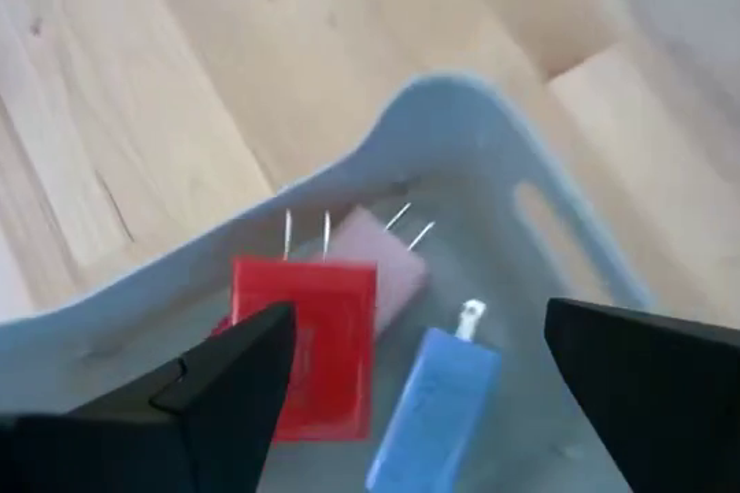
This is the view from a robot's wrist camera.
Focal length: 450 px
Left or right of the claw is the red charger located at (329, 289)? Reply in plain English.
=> Left, I think.
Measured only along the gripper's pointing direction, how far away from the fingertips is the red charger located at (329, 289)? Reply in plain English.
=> Roughly 2.4 centimetres.
